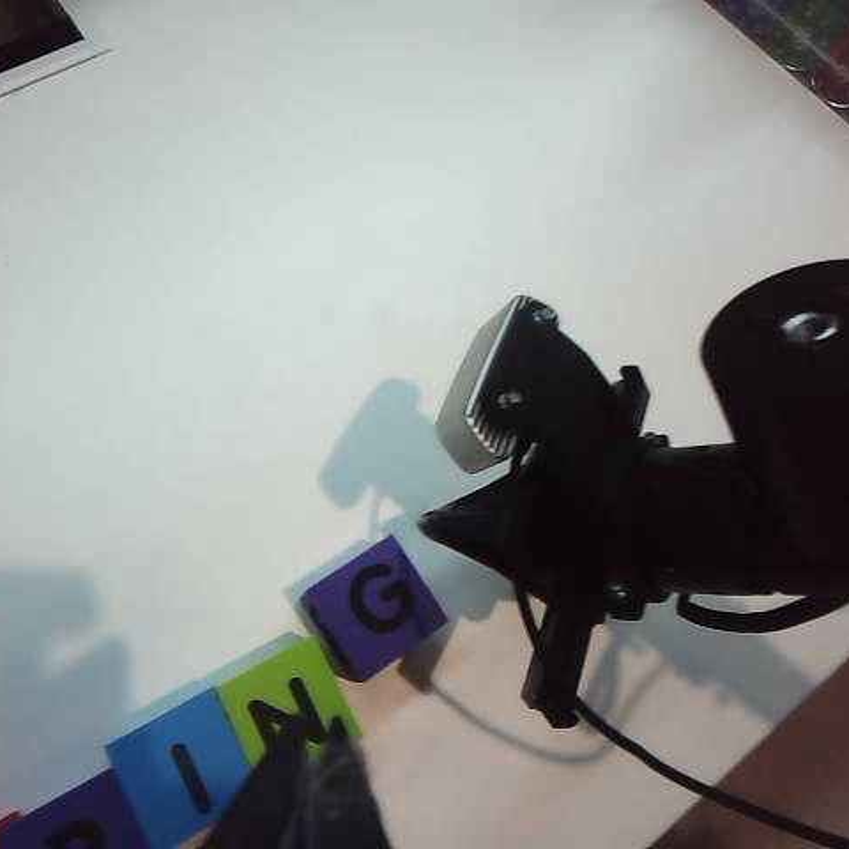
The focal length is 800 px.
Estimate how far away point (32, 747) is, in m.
0.38
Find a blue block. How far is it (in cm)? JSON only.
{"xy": [183, 764], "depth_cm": 34.7}
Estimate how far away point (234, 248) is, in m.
0.47
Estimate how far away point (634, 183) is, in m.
0.54
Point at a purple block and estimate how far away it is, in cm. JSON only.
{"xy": [374, 609], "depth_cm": 37.9}
